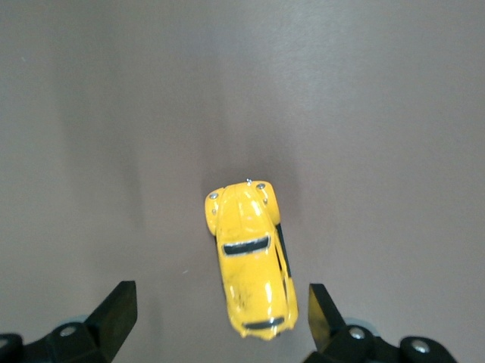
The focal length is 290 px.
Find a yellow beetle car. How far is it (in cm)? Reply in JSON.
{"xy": [241, 211], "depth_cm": 17.4}
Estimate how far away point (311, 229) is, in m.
0.199
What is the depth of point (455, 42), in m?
0.190
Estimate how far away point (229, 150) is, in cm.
20.1
